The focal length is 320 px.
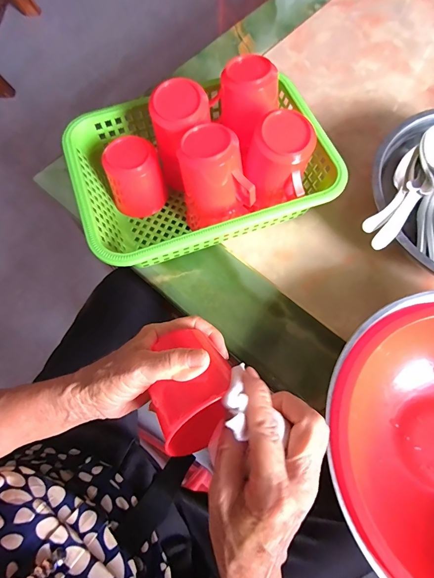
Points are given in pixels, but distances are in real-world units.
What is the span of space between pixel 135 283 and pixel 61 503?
28.1 centimetres

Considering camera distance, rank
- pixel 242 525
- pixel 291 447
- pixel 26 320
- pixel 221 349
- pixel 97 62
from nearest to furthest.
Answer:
1. pixel 242 525
2. pixel 291 447
3. pixel 221 349
4. pixel 26 320
5. pixel 97 62

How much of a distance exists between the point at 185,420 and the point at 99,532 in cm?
16.8

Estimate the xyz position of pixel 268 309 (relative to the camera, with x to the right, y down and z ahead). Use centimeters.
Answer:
(6.3, 2.4, 38.9)

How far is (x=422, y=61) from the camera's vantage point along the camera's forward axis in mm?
550

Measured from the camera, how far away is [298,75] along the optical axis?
535mm

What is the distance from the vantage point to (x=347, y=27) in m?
0.582

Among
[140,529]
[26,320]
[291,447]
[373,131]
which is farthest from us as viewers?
[26,320]

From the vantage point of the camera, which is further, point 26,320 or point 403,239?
point 26,320

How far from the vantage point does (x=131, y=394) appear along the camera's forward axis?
245 millimetres

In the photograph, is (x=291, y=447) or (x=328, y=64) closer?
(x=291, y=447)

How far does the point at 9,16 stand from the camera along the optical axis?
1277 millimetres

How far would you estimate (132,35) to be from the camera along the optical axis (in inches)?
53.37

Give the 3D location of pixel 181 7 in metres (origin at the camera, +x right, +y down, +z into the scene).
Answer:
(-0.154, -1.213, 1.386)

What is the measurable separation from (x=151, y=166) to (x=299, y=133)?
171 millimetres

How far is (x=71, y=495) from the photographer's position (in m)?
0.300

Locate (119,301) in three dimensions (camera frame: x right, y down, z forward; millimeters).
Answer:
(-147, 18, 484)

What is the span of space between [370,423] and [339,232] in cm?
23.6

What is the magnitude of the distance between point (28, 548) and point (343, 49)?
0.780 m

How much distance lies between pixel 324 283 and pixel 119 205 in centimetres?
28.9

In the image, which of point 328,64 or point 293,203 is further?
point 328,64

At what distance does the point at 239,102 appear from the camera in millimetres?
367

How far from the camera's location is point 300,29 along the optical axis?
0.583 meters
